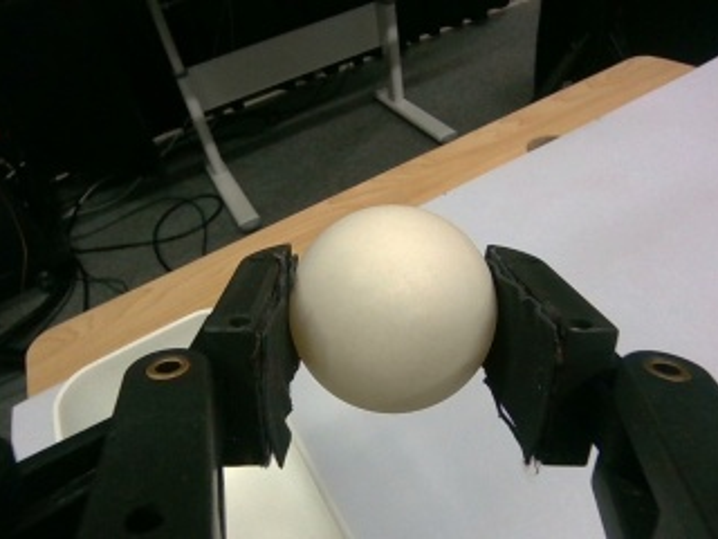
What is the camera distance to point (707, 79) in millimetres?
536

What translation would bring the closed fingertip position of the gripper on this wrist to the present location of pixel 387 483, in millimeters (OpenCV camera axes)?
(10, 113, 160)

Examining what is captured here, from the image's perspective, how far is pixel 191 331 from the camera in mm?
264

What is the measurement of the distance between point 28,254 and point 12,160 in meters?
0.379

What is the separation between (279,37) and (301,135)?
1.223ft

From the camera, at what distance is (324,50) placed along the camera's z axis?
1.728m

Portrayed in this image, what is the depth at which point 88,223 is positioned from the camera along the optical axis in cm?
169.2

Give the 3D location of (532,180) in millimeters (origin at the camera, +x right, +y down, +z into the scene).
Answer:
(160, -82, 456)

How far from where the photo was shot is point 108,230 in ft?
5.396

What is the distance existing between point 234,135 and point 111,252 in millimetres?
715

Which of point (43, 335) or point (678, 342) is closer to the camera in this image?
point (678, 342)

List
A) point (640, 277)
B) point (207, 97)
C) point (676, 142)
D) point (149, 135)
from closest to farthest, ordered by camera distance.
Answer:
1. point (640, 277)
2. point (676, 142)
3. point (149, 135)
4. point (207, 97)

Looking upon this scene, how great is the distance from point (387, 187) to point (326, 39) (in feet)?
4.593

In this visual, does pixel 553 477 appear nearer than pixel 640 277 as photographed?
Yes

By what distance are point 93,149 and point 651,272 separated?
5.704ft

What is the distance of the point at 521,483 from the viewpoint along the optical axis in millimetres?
264

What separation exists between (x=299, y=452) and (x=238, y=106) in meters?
2.048

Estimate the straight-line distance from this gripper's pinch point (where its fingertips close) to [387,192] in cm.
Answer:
41.2

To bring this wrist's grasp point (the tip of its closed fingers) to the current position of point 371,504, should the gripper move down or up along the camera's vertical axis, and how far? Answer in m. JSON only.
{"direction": "down", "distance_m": 0.121}

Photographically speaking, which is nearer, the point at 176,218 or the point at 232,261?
the point at 232,261

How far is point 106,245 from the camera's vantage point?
158.6 cm

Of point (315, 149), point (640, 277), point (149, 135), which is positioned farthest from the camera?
point (315, 149)

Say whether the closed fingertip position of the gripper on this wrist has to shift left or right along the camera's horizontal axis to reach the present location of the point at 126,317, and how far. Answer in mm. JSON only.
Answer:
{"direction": "left", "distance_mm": 216}

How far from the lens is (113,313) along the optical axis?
0.440m

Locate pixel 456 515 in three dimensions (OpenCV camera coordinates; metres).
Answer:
(0.051, 0.130, 0.257)

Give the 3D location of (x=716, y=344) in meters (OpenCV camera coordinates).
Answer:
(0.224, 0.047, 0.310)

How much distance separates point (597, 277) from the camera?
363 mm
